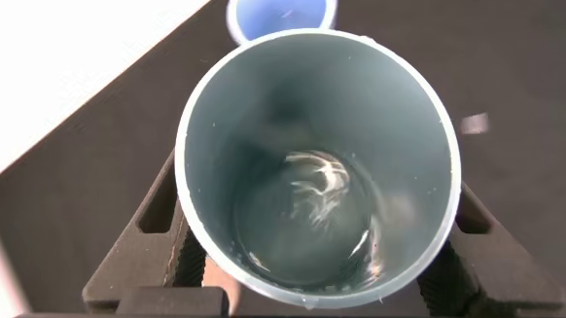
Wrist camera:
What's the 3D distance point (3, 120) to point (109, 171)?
About 12.9 cm
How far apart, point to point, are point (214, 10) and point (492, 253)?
About 35.8 cm
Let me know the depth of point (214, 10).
About 35.1 cm
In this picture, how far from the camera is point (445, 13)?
About 30.4 cm
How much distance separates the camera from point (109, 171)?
About 35.1 cm
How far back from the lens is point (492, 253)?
About 7.7 cm
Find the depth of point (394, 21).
About 31.1 cm
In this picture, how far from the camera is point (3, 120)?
About 33.5 cm
